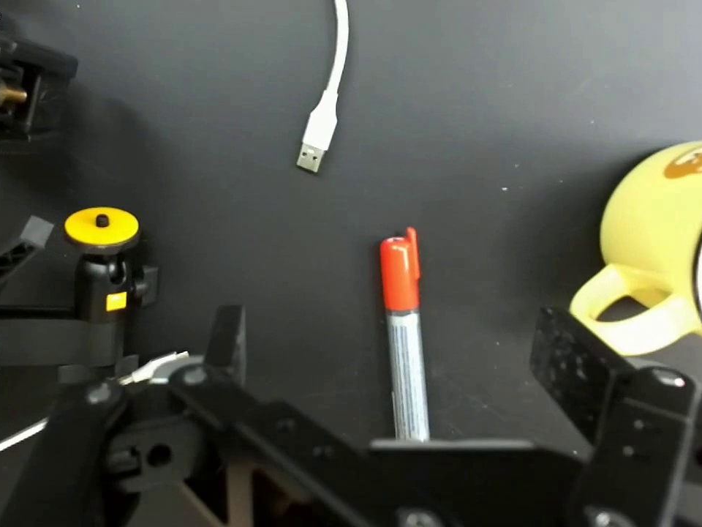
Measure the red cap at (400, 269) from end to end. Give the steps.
Real span ≈ 3.9 cm
Opposite edges: (397, 236), (404, 310)
Span in pixels = sqrt((404 - 397)^2 + (310 - 236)^2) = 74 px
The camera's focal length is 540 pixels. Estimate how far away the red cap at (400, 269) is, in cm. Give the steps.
Distance = focal length * real span / span in pixels = 540 * 3.9 / 74 = 28.5 cm
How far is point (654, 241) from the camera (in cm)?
22.9
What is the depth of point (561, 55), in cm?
26.6
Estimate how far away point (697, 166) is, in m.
0.224
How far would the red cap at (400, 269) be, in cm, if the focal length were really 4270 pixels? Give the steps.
Distance = focal length * real span / span in pixels = 4270 * 3.9 / 74 = 225.0 cm
